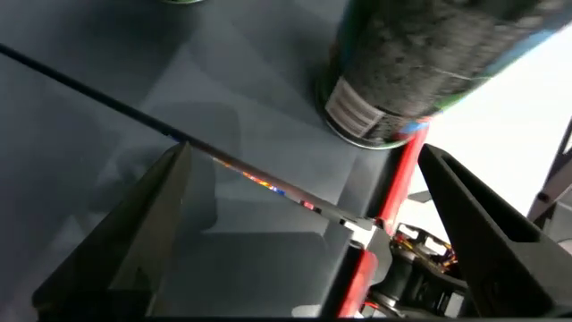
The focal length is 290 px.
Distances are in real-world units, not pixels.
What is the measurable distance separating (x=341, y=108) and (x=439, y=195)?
0.06m

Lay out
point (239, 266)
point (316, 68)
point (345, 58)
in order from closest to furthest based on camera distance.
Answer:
point (345, 58), point (239, 266), point (316, 68)

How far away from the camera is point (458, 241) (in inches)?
3.93

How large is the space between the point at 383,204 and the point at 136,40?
17.4 centimetres

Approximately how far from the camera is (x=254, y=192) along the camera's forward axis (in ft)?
0.52

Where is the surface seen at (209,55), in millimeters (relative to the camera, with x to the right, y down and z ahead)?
(-47, -68, 176)

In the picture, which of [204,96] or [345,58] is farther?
[204,96]

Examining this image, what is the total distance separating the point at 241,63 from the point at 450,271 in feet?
3.22

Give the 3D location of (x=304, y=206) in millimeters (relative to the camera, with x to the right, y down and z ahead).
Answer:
(9, 21, 158)

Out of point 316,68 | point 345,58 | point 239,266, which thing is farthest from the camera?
point 316,68

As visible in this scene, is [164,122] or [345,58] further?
[164,122]

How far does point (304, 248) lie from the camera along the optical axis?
15.3 cm

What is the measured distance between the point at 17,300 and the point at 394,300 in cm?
92.8

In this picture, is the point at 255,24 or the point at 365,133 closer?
the point at 365,133

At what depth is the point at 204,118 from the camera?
0.17m

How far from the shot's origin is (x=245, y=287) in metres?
0.15

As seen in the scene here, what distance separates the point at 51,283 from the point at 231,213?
9.3 centimetres

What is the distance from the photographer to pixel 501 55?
0.08 m

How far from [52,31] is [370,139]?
0.20m

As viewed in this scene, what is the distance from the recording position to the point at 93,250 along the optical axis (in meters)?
0.07

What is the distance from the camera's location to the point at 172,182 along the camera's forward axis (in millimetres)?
102

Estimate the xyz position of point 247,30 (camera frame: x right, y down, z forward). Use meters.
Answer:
(-0.025, -0.085, 0.182)

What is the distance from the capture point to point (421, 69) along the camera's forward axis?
94 millimetres
